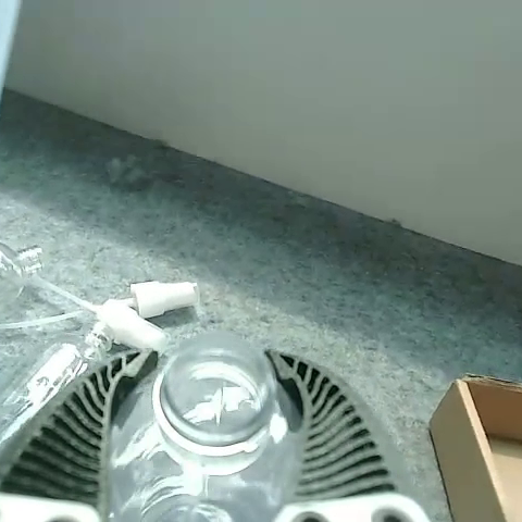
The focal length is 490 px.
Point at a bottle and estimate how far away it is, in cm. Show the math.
Position in the image: (206, 446)
Edge pixels: (111, 427), (290, 427)
Span in pixels = 290 - 111 = 179 px
Physical span ~ 3.8 cm
Depth = focal length * physical span / span in pixels = 490 * 3.8 / 179 = 10.4 cm
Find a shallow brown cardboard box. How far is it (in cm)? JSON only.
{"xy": [495, 429], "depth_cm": 27.8}
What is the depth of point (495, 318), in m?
0.37
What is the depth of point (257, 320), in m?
0.33
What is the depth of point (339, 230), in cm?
43.5
